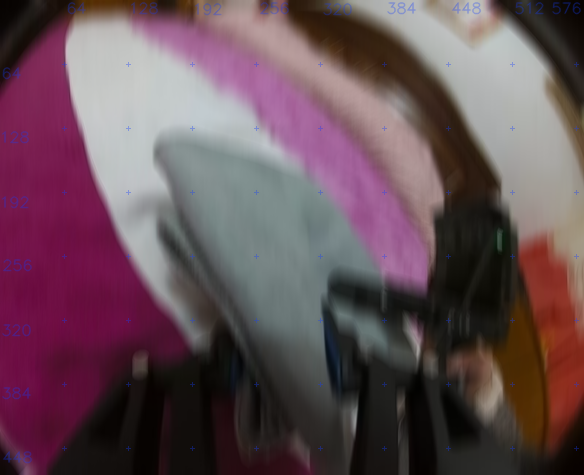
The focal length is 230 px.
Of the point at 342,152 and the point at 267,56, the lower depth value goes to the point at 342,152.
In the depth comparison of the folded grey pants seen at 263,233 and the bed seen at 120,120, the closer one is the folded grey pants.
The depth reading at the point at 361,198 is 447 mm.
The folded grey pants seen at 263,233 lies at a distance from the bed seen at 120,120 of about 238 mm.
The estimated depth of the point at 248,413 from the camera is 92 mm.
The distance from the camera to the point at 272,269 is 101 mm.
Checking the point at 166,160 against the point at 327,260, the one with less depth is the point at 166,160.
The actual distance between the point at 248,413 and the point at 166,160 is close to 140 mm.
